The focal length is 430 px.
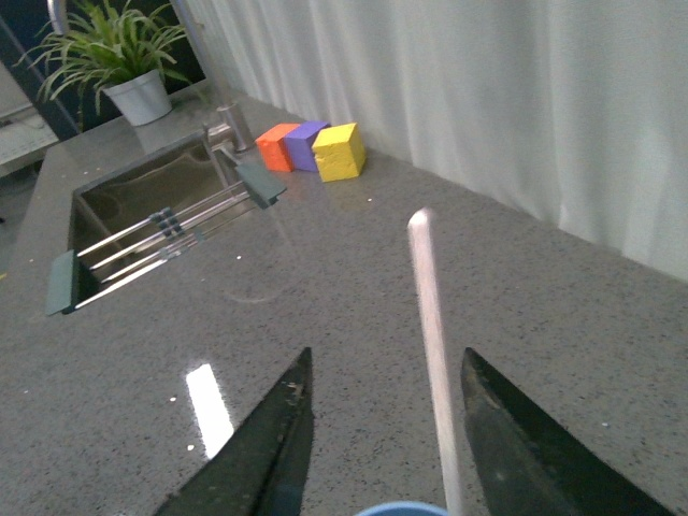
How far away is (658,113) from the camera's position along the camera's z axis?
31.0 centimetres

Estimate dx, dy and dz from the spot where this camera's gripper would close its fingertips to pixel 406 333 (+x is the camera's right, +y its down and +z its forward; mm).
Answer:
(48, 40, 281)

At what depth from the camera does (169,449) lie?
1.171 feet

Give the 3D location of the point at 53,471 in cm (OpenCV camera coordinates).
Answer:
(-25.8, 18.5, 37.6)

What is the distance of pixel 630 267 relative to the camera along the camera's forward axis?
1.196 feet

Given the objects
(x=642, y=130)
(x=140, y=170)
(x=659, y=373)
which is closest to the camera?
(x=659, y=373)

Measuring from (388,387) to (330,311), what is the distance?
0.12 metres

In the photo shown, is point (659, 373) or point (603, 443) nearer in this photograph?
point (603, 443)

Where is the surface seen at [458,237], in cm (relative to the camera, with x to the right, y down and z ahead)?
(12.5, -2.9, 46.9)

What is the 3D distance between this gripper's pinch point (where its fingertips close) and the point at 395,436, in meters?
0.23

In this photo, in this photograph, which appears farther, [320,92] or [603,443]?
[320,92]

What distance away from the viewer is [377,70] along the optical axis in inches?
23.23

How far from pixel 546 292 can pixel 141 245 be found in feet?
2.02

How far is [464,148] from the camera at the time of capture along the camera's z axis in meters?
0.52

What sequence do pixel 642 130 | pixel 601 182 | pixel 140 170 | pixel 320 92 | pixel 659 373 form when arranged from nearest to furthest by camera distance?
pixel 659 373 → pixel 642 130 → pixel 601 182 → pixel 320 92 → pixel 140 170

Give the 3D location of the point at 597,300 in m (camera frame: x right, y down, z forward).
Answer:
(0.207, 0.031, 0.348)

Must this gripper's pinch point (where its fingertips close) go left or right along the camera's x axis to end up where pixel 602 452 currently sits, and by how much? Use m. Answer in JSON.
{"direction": "right", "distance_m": 0.150}

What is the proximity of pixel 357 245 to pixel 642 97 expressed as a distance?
304 millimetres

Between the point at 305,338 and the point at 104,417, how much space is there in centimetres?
20.9

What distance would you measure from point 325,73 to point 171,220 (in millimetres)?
367

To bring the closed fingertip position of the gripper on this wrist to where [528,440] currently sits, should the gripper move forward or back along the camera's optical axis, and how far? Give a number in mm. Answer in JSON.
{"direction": "back", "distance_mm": 29}

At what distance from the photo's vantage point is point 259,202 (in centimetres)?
69.1

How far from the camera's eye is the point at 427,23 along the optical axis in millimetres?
459

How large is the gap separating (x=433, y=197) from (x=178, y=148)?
713 mm

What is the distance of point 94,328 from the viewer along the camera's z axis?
1.780ft

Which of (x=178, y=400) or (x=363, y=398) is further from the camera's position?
(x=178, y=400)

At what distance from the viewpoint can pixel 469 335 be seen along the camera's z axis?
0.36m
